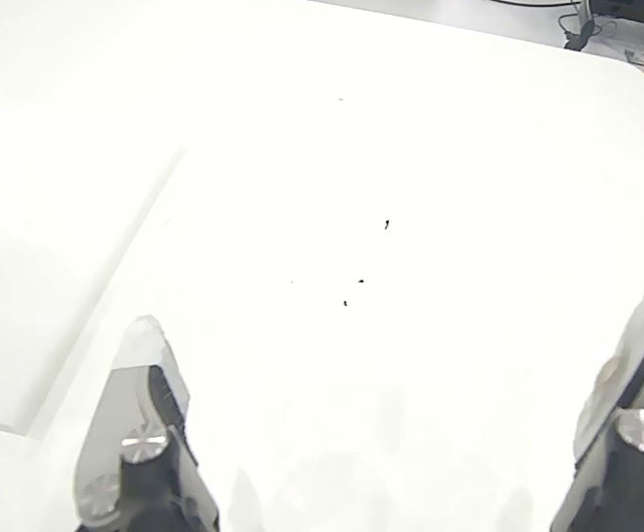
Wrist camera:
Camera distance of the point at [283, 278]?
Approximately 10.4 in.

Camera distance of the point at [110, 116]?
Approximately 13.4 in.

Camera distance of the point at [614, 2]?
Approximately 73.1 in.

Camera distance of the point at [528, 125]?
Approximately 14.2 in.

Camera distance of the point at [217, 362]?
Approximately 9.1 in.

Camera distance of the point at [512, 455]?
Approximately 8.2 in.

